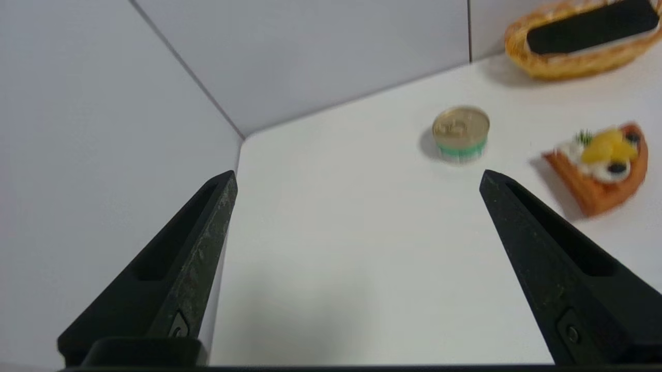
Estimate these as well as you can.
For this image, determine the depth of the tin can. Use millimetres.
Answer: 398 millimeters
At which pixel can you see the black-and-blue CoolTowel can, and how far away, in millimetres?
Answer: There isn't a black-and-blue CoolTowel can in this view.
Quick sanity check: the cake slice more than 700 millimeters out from the camera? True or false?
Answer: false
